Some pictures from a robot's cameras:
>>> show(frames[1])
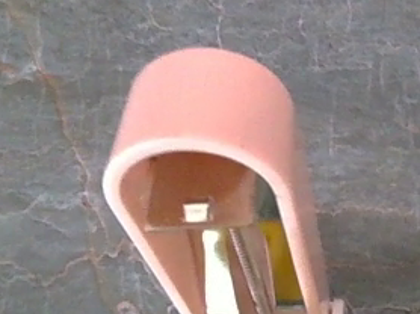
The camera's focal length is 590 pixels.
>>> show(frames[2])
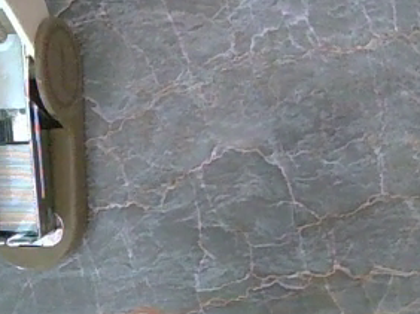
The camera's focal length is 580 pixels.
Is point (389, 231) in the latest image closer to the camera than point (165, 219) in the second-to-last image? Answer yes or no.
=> No.
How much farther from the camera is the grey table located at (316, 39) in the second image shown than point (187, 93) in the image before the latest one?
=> 8.6 cm.
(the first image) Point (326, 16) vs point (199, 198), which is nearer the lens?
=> Point (199, 198).
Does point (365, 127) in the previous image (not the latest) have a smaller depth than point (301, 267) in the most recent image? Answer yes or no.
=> Yes.
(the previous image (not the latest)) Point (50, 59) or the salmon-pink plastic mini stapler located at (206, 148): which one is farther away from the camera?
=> Point (50, 59).
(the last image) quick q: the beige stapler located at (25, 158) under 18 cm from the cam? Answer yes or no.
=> Yes.
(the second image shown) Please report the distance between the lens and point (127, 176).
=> Around 16.1 cm.
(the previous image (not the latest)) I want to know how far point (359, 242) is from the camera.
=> Around 12.4 cm.
